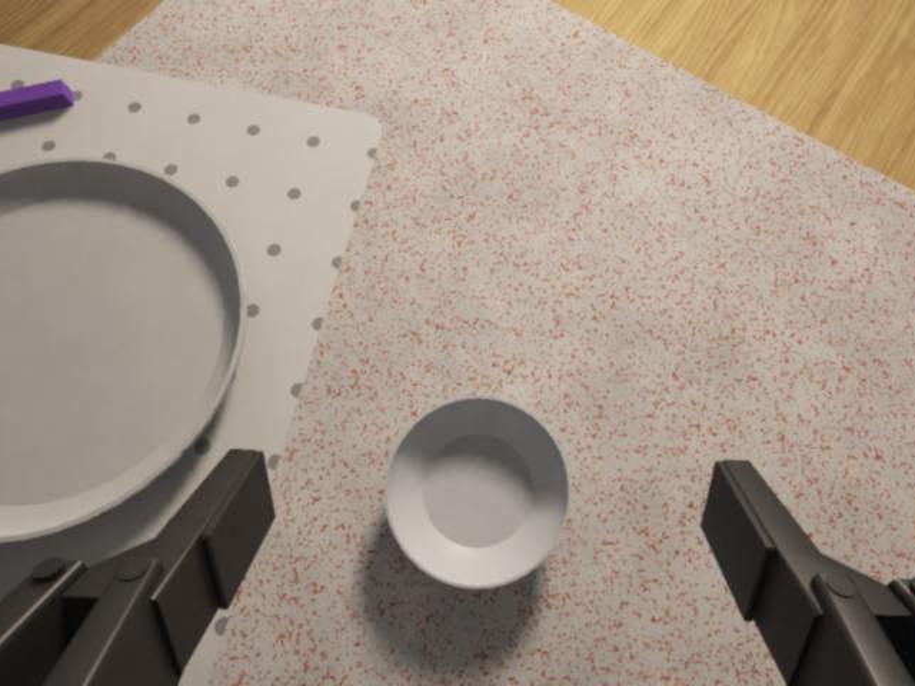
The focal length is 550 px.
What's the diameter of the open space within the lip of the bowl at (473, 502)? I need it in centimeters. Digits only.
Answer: 9.7
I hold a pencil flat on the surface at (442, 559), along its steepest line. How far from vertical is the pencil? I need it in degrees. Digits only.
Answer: 43
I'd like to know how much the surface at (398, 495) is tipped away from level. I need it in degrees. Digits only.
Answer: 54
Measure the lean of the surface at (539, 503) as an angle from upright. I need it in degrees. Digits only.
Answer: 50
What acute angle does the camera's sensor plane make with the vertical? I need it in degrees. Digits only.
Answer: 72
